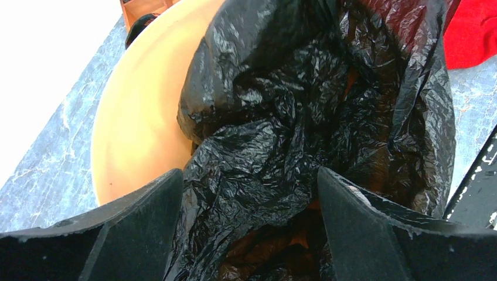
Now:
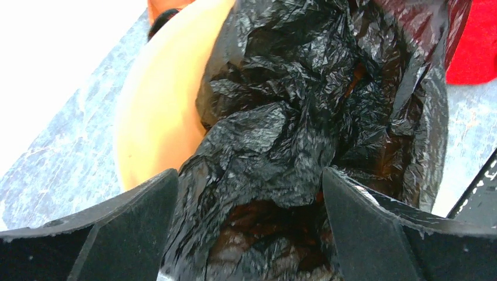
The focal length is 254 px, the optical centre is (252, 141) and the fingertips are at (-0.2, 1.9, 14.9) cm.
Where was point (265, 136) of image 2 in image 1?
[256, 157]
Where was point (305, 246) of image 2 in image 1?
[303, 274]
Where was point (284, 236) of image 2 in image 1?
[282, 265]
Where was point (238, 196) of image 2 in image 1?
[233, 230]
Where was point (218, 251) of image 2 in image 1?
out of view
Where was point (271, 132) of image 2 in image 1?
[262, 152]
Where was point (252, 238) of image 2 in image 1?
[248, 268]
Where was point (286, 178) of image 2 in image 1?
[281, 200]
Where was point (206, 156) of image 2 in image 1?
[194, 180]
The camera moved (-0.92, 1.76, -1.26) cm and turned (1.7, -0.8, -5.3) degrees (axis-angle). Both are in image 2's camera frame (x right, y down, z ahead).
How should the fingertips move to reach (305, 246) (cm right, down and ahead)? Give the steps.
Same point in image 1: (303, 274)
Lens distortion: small
With the camera's turn undone = (303, 274) rotated by (-1.7, 0.8, 5.3) degrees = (294, 289)
Parallax in y = 289 − 246 = 43 px
Pixels from centre = 289 − 141 = 148 px
Depth = (focal length × move down − pixels from centre × move ahead) ÷ parallax = (254 × 1.76 − 148 × (-1.26)) ÷ 43 = (447.04 − (-186.48)) ÷ 43 = 633.52 ÷ 43 = 14.7 cm
Right of the camera = (x − centre x) × depth ÷ focal length = (305 − 252) × 14.7 ÷ 254 = 3.1 cm
Down from the camera = (y − centre y) × depth ÷ focal length = (246 − 141) × 14.7 ÷ 254 = 6.1 cm
From the fingertips = (right, down, depth) − fingertips = (3.1, 6.1, 14.7) − (-0.2, 1.9, 14.9) = (3.3, 4.2, -0.2) cm
Between the fingers? no
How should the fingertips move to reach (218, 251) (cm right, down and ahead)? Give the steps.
Same point in image 1: out of view, so can't triangulate
Estimated depth ≈ 15.8 cm
Right of the camera = (x − centre x) × depth ÷ focal length = (218 − 252) × 15.8 ÷ 254 = -2.1 cm
Down from the camera = (y − centre y) × depth ÷ focal length = (251 − 141) × 15.8 ÷ 254 = 6.8 cm
From the fingertips = (right, down, depth) − fingertips = (-2.1, 6.8, 15.8) − (-0.2, 1.9, 14.9) = (-1.9, 4.9, 0.9) cm
Between the fingers? no
